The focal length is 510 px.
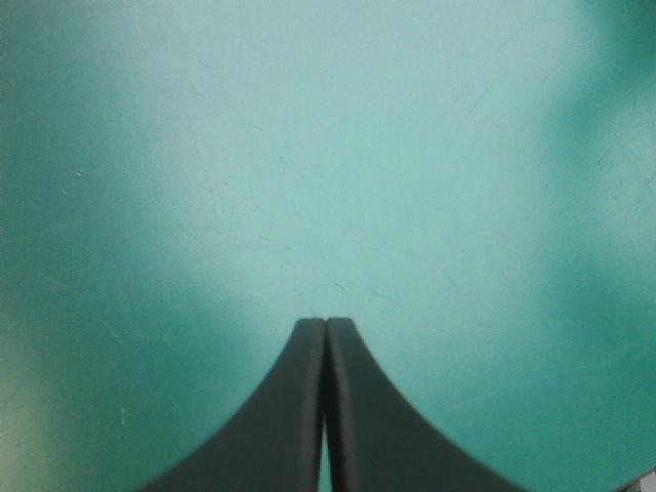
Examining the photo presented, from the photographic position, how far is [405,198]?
1.198 feet

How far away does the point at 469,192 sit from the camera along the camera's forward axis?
37.8 cm

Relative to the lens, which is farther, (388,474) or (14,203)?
(14,203)

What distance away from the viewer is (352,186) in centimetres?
35.8

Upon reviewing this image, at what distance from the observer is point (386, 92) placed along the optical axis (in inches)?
14.80

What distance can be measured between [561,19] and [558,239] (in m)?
0.185

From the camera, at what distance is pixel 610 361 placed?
379 millimetres

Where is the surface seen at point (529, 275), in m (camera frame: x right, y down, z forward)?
(0.152, 0.040, 0.377)

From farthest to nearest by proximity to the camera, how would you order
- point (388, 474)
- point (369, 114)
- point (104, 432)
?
point (369, 114) → point (104, 432) → point (388, 474)

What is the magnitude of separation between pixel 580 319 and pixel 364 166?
198 mm

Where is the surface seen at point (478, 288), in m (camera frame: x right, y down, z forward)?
(0.111, 0.049, 0.366)

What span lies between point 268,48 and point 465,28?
0.159 meters

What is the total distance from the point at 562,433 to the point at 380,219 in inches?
7.75

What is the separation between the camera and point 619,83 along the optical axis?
0.426m

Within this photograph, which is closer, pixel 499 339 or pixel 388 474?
pixel 388 474

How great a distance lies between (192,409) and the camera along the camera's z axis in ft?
1.015

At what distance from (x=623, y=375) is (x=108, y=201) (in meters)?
0.384

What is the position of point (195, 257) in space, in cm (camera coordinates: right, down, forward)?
(-8.2, 2.4, 32.5)

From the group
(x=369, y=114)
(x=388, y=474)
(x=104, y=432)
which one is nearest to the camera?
(x=388, y=474)

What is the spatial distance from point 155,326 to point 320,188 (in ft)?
0.458

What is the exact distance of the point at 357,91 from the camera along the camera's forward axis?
0.371m

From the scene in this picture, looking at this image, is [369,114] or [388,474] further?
[369,114]

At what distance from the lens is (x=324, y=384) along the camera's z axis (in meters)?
0.098
